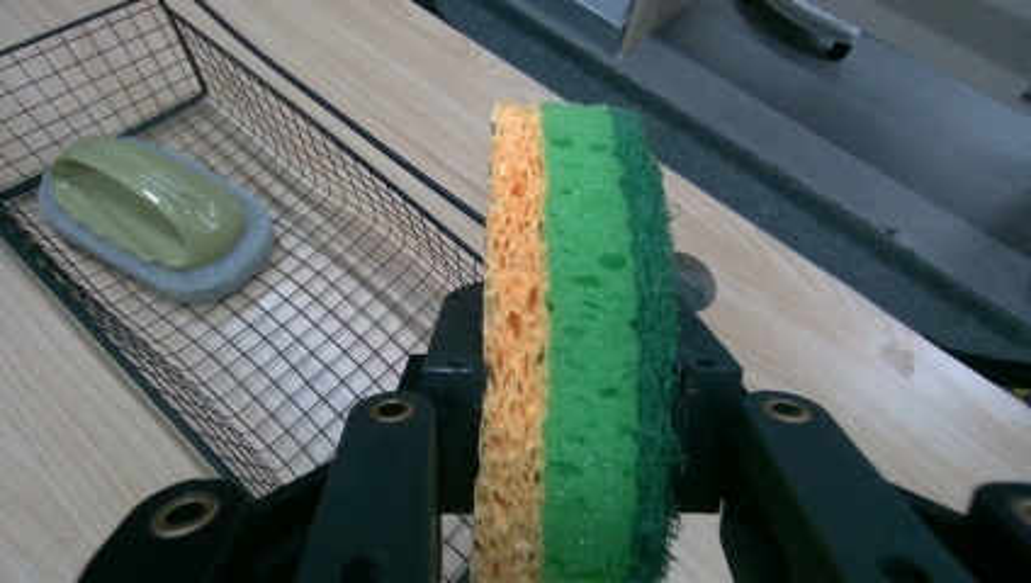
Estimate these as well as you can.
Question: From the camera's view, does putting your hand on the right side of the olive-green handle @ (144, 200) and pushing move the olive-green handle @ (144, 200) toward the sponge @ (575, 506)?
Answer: no

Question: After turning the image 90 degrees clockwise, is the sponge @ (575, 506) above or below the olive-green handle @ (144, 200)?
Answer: below

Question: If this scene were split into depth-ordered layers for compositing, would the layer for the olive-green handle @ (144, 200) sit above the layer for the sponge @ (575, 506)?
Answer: no

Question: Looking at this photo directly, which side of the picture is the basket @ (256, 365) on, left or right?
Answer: left

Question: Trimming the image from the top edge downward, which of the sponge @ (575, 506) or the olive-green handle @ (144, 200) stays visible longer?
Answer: the sponge

